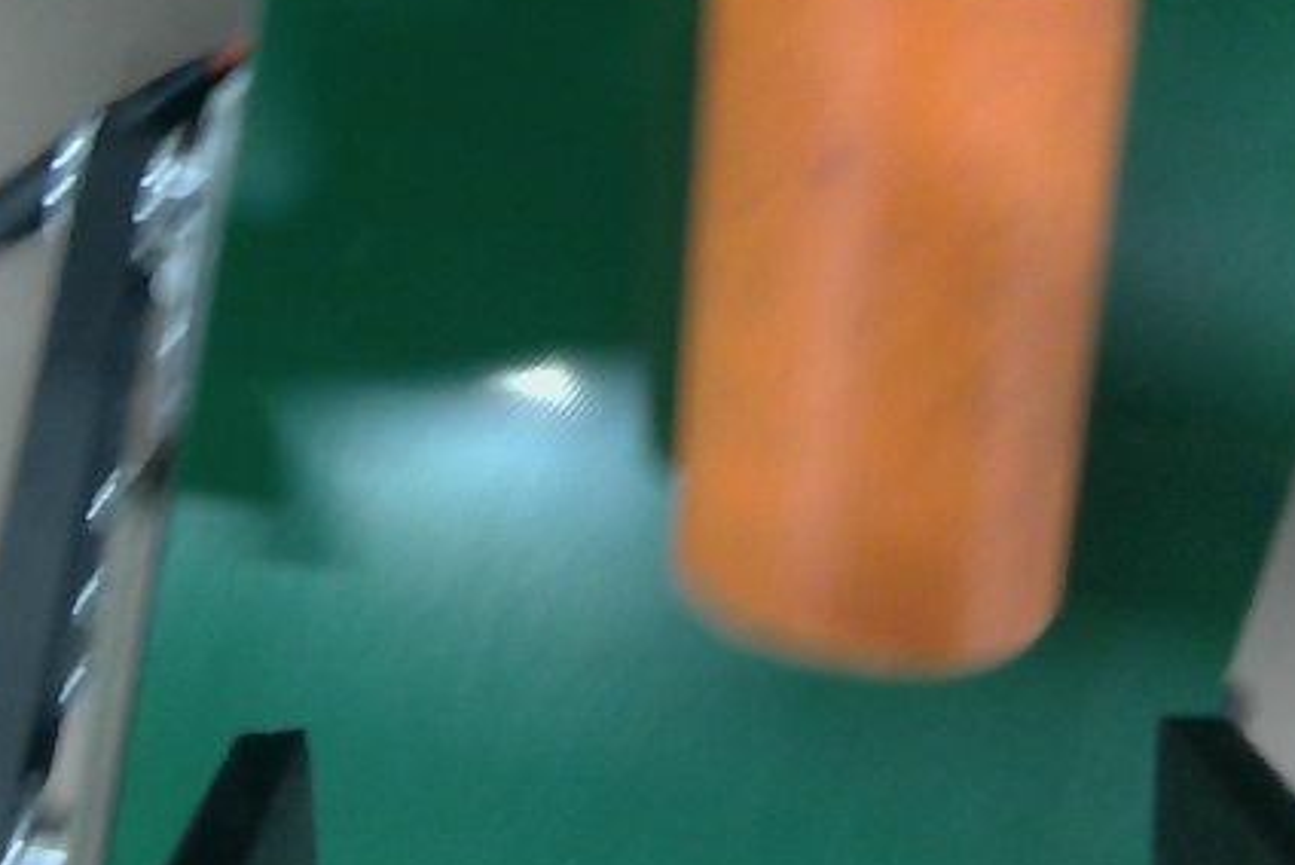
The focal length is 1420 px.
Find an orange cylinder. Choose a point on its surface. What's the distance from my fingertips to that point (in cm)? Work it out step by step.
Where the fingertips would meet: at (723, 761), depth ≈ 16.0 cm
Orange cylinder: at (896, 294), depth ≈ 15.6 cm
Forward = object depth − fingertip depth = 15.6 − 16.0 = -0.4 cm
Right of the fingertips ≈ 1.9 cm
Down from the fingertips ≈ -5.3 cm
Distance = √(forward² + right² + down²) = √((-0.4)² + 1.9² + (-5.3)²) = 5.6 cm
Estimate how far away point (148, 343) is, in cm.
20.5
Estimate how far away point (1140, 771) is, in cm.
20.3
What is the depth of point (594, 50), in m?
0.176
